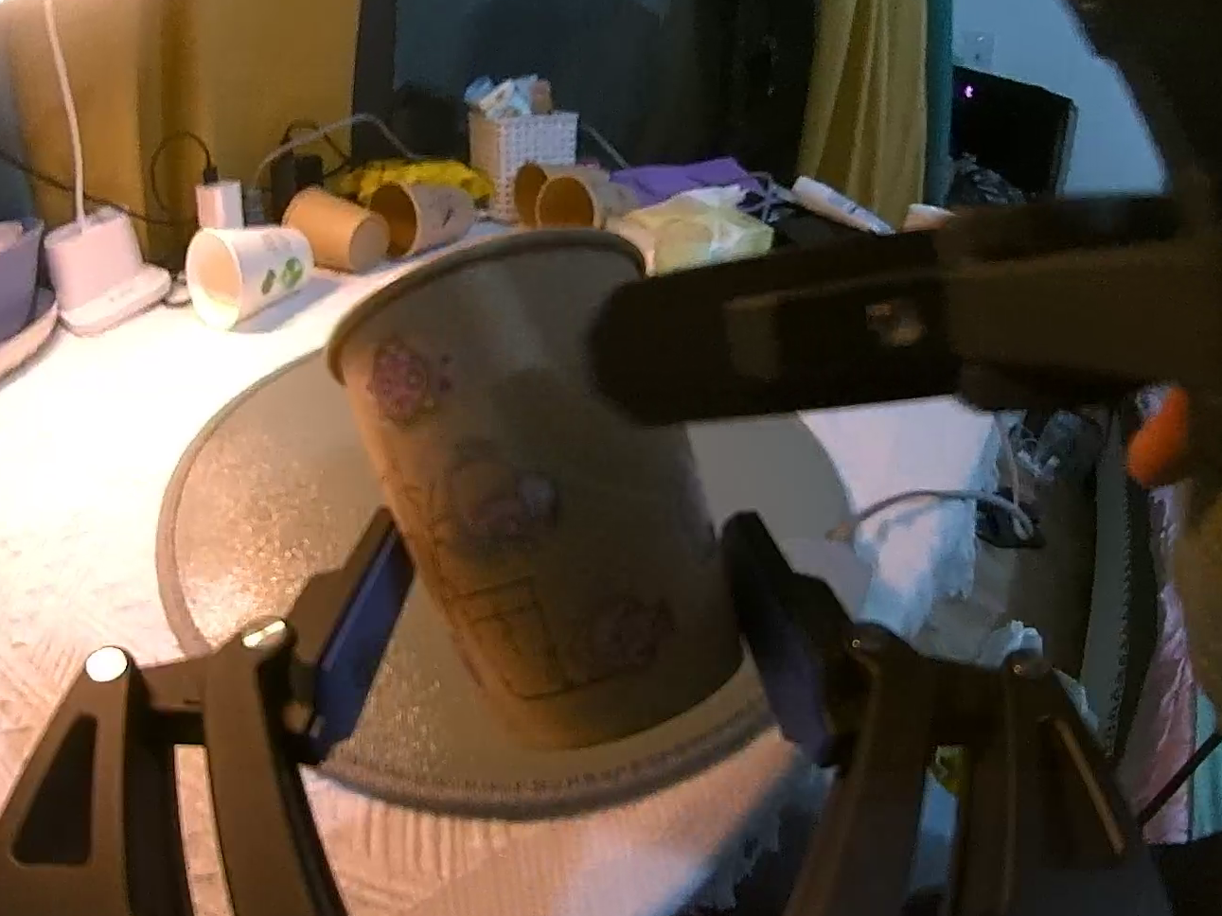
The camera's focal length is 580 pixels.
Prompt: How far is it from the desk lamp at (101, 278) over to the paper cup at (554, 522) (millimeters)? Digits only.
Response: 496

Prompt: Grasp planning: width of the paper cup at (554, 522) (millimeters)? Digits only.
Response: 54

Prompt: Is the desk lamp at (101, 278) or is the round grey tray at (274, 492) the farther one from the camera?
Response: desk lamp

